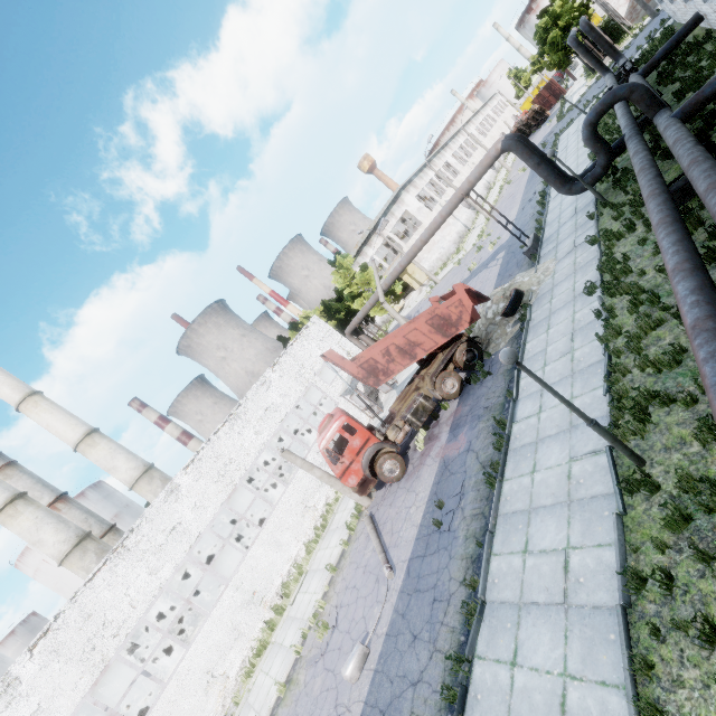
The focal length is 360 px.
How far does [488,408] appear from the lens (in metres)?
12.8

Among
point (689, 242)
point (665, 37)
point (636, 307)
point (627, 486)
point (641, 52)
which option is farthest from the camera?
point (641, 52)

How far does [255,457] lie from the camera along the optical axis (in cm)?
2058

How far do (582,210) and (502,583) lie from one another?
1739 cm

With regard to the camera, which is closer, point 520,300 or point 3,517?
point 520,300

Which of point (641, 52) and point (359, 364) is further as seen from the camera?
point (641, 52)

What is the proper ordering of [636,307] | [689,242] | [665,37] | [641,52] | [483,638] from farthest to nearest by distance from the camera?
[641,52] > [665,37] > [636,307] > [689,242] > [483,638]

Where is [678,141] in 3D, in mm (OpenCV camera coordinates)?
(9646, -6515, 10773)

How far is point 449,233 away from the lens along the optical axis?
4238 cm

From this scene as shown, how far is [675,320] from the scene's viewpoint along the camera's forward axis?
823cm

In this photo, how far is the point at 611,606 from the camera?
562cm

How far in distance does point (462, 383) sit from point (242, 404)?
43.3 feet

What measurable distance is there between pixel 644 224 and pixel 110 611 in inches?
976

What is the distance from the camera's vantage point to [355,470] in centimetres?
1472

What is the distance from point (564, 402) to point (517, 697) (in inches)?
196

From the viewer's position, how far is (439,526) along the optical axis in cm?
1059

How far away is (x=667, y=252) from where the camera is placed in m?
7.91

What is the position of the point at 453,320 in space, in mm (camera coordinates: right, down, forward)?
(4104, -1608, 15359)

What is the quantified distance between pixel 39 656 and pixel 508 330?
73.3 feet

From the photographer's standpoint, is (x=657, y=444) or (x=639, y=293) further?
(x=639, y=293)

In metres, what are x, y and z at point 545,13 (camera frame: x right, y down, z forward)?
(20.51, -37.66, 39.19)

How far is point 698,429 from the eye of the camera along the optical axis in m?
6.06

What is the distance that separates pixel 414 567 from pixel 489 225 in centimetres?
3458
